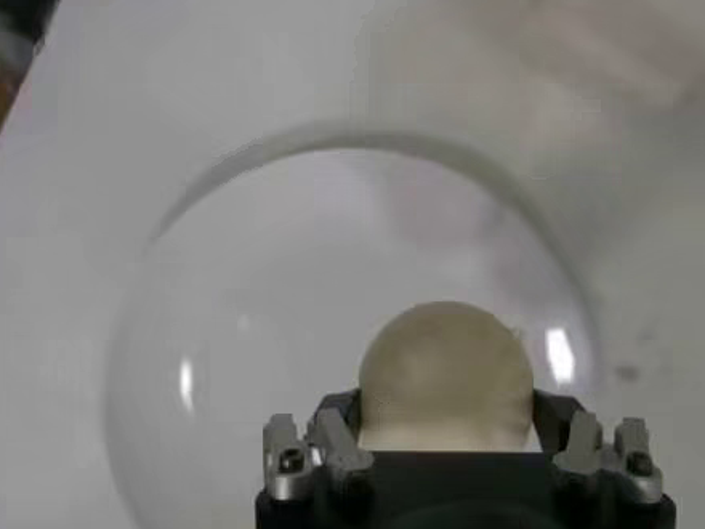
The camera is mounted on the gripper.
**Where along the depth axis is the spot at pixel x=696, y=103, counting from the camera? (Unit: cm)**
37.2 centimeters

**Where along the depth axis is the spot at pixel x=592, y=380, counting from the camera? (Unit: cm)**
38.5 centimeters

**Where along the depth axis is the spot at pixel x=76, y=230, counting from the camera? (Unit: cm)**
37.8 centimeters

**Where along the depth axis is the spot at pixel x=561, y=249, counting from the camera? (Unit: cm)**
37.8 centimeters

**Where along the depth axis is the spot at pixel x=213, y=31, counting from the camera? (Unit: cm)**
37.0 centimeters

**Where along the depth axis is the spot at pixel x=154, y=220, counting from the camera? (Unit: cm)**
37.8 centimeters

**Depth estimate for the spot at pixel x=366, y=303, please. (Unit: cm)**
37.8 centimeters

